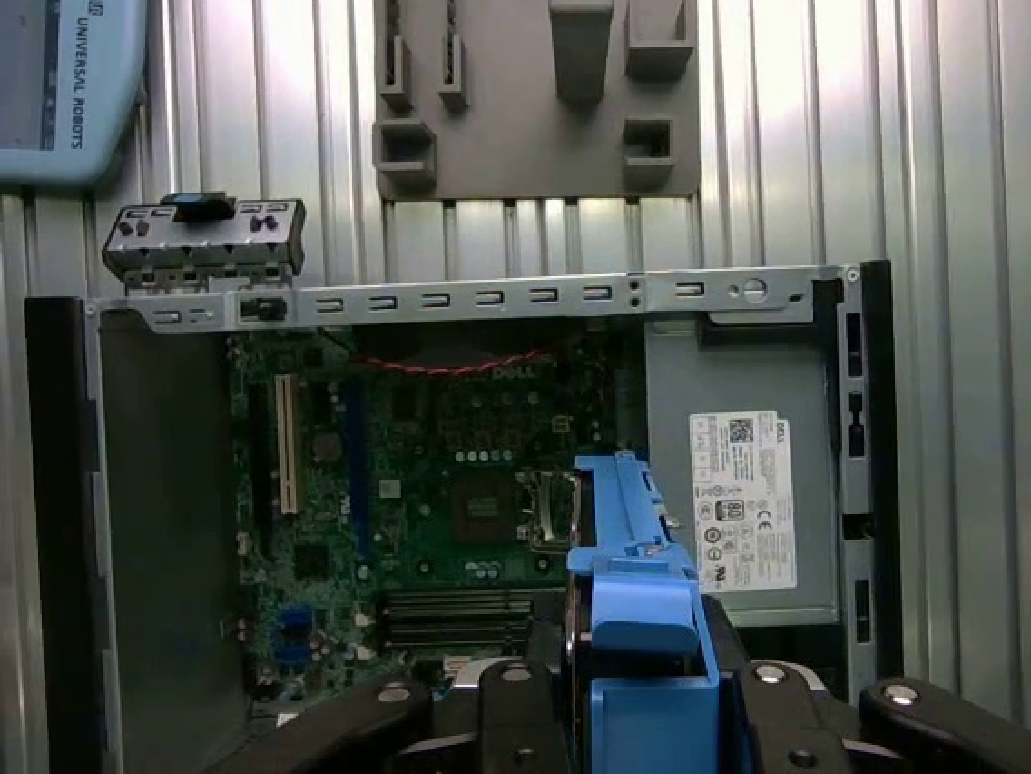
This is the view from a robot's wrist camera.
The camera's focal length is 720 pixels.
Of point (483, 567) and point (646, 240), point (646, 240) is lower.
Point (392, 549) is 0.8 inches above the tabletop.
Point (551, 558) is 0.8 inches above the tabletop.
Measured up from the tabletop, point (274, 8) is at 0.0 inches.
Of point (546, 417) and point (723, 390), point (723, 390) is higher.
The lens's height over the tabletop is 18.5 inches.
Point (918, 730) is 14.5 inches above the tabletop.
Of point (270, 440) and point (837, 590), point (837, 590) is higher.
